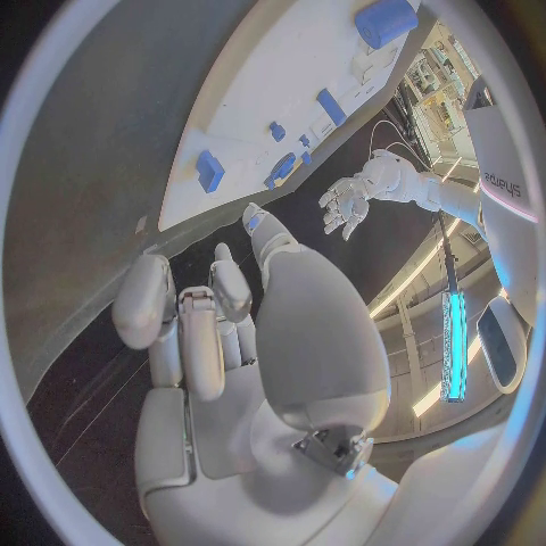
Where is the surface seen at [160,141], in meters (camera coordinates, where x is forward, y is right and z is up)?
(0.076, -0.074, 0.073)

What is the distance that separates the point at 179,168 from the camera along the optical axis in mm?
106

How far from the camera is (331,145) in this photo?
1.506 feet

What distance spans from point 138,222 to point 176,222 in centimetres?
6.0

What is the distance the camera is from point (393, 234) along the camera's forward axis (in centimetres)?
100.5

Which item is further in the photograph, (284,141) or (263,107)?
(284,141)

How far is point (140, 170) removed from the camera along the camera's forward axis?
0.078m

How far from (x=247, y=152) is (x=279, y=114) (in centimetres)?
6.1

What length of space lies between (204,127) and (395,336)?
10.419ft

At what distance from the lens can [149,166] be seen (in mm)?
84

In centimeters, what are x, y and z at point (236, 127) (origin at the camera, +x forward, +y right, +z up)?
(10.0, -2.5, 9.2)

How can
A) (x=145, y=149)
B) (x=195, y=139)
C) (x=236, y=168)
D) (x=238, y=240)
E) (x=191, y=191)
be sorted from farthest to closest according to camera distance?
(x=238, y=240), (x=236, y=168), (x=191, y=191), (x=195, y=139), (x=145, y=149)

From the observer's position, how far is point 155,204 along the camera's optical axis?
11.9cm

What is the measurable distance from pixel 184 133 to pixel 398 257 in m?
1.570

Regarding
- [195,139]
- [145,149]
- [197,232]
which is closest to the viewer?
[145,149]

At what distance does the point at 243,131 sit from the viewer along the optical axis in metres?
0.110

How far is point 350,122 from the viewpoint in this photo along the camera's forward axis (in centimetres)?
34.5

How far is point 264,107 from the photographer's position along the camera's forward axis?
3.79 inches

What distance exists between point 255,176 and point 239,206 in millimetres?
101

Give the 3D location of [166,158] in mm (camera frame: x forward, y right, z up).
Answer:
(92, -79, 71)

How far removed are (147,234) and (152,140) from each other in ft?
0.329

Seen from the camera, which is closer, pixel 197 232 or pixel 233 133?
pixel 233 133

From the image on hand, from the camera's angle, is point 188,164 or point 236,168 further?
point 236,168
